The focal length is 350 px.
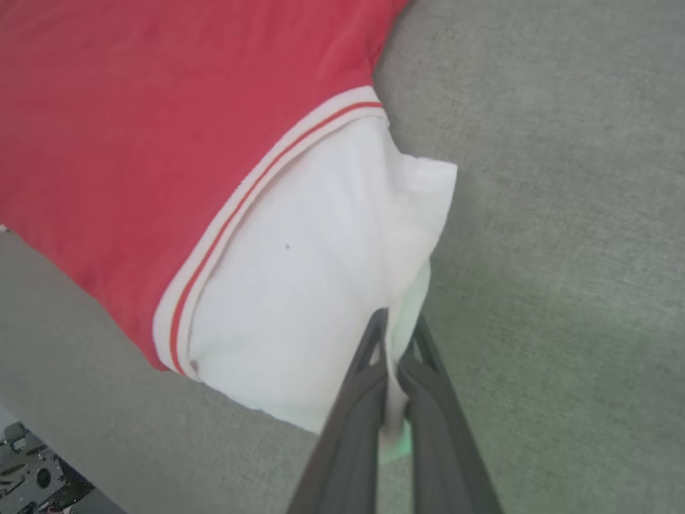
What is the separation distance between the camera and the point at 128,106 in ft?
0.683

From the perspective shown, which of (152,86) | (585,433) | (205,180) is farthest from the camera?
(152,86)

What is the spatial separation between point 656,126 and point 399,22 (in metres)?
0.140

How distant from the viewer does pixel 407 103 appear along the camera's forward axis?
0.181 m

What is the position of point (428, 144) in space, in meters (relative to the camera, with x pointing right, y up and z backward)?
(0.043, 0.057, -0.174)

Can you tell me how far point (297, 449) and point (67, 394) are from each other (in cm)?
16.2

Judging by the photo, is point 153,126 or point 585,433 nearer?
point 585,433

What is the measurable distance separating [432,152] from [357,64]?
5.7 cm

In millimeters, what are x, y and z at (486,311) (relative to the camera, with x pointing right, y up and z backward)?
(65, -25, -155)

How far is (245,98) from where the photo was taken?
0.186 metres

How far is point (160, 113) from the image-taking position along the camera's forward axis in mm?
201

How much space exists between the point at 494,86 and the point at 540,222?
0.074 metres

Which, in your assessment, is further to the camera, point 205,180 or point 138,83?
point 138,83

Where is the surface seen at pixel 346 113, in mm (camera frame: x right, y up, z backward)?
(2, 64, -157)

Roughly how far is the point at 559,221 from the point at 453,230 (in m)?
0.047

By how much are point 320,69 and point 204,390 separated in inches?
7.06

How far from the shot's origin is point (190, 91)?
0.200 metres

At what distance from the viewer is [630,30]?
0.511 feet

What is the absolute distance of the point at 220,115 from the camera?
188 mm

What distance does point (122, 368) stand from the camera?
225mm

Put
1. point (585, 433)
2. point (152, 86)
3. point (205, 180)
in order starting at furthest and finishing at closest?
point (152, 86) > point (205, 180) > point (585, 433)

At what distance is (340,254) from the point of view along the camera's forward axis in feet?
0.443

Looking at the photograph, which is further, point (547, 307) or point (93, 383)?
point (93, 383)
